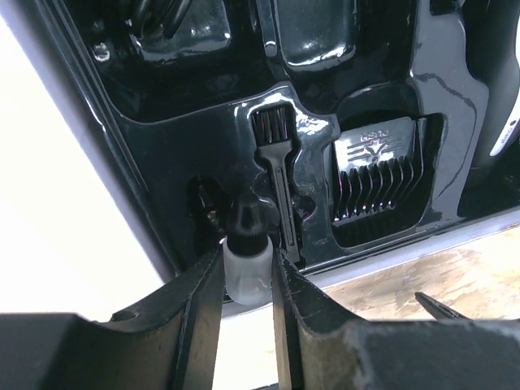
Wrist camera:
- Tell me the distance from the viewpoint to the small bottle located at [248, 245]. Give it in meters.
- 0.122 metres.
